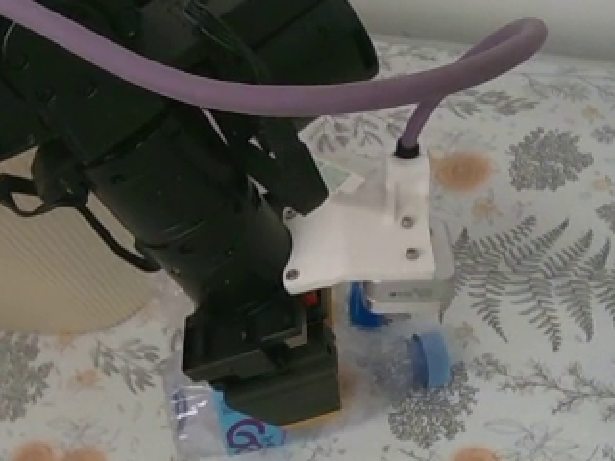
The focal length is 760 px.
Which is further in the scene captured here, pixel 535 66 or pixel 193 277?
pixel 535 66

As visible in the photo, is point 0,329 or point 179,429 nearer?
point 179,429

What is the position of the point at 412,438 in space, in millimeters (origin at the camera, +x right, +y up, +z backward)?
(60, -119, -428)

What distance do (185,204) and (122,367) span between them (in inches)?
10.56

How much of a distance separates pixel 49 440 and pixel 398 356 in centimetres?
24.4

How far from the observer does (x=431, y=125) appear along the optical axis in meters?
0.596

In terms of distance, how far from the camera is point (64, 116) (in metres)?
0.259

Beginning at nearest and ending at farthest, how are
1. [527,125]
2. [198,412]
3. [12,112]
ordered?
[12,112], [198,412], [527,125]

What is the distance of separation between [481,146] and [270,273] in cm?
28.2

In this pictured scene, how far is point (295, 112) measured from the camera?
23.0 centimetres

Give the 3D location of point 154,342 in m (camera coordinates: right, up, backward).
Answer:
(-0.109, -0.080, -0.537)

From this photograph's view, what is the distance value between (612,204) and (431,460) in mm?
209

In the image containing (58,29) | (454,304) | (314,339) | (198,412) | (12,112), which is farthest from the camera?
(454,304)

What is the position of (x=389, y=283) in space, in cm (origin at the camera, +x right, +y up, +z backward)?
(3.9, -2.5, -36.2)

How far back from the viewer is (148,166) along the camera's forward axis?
283mm

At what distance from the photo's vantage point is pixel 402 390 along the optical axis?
17.73 inches

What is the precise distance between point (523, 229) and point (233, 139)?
0.266 m

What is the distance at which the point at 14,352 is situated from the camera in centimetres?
57.4

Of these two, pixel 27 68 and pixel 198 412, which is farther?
pixel 198 412

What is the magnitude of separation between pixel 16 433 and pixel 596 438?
1.244 feet

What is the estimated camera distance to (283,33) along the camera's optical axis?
28.8 centimetres

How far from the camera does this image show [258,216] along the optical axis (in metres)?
0.323

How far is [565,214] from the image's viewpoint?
50.0 centimetres
